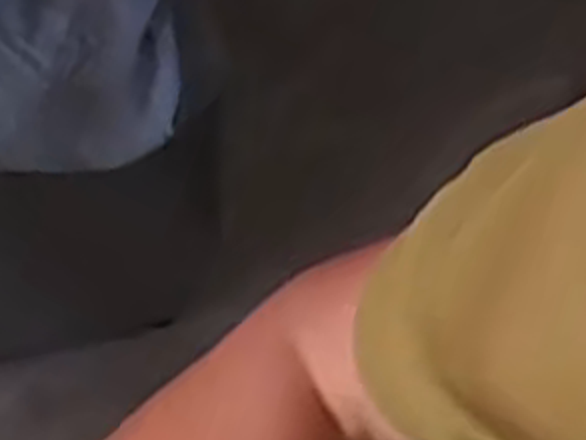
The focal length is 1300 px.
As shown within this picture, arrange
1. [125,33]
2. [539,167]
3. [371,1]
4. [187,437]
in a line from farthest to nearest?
1. [371,1]
2. [125,33]
3. [187,437]
4. [539,167]

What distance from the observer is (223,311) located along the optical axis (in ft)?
3.45

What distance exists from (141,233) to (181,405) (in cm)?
63.3

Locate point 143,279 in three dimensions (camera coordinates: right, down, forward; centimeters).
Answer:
(-11.9, 4.7, 102.0)

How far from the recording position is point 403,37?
5.520 ft

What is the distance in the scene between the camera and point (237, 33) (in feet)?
5.54

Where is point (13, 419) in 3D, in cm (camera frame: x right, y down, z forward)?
(-20.5, 14.6, 93.3)

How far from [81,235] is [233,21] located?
0.71 metres

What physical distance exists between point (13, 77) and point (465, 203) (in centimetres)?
52.3

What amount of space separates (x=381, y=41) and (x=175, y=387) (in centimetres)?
132.6

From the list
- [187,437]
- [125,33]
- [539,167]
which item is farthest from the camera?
[125,33]

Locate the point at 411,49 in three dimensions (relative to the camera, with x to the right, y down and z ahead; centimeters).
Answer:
(14.9, -21.7, 167.9)

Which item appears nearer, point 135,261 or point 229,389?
point 229,389

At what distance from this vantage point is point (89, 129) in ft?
2.73

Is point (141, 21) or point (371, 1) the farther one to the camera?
point (371, 1)

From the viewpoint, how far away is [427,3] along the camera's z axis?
153.6 centimetres

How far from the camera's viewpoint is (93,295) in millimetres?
1015

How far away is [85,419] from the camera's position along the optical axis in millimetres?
975

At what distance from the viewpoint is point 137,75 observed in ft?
2.69

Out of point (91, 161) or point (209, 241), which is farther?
point (209, 241)

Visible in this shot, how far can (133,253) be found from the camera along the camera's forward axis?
1003 millimetres

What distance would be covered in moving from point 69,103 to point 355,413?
500 millimetres

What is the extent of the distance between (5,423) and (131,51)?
29.8 cm
